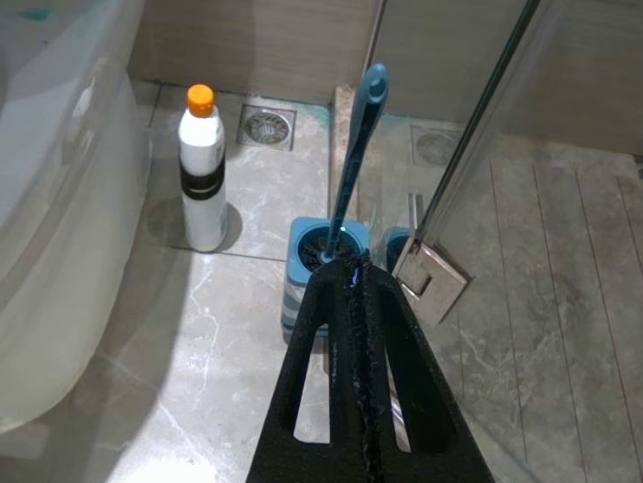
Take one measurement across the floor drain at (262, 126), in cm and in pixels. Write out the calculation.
Real span ≈ 9.6 cm
Edges: (240, 124), (291, 130)
Apparent span = √((291 - 240)² + (130 - 124)²) = 51 px
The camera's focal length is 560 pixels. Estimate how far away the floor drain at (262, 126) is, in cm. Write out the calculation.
Distance = focal length × real span / apparent span = 560 × 9.6 / 51 = 105.4 cm
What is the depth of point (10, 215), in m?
0.412
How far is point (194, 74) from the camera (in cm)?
101.7
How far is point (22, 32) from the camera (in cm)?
49.7
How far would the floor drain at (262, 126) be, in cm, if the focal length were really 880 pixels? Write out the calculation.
Distance = focal length × real span / apparent span = 880 × 9.6 / 51 = 165.6 cm
